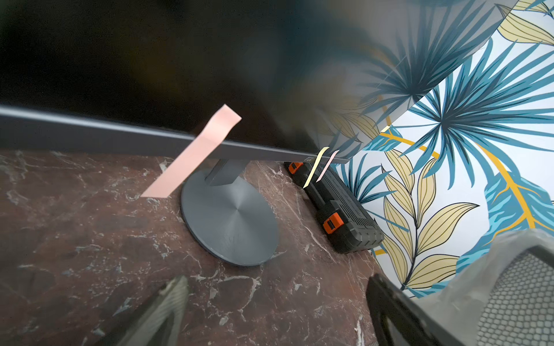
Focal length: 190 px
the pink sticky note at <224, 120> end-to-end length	2.9 in
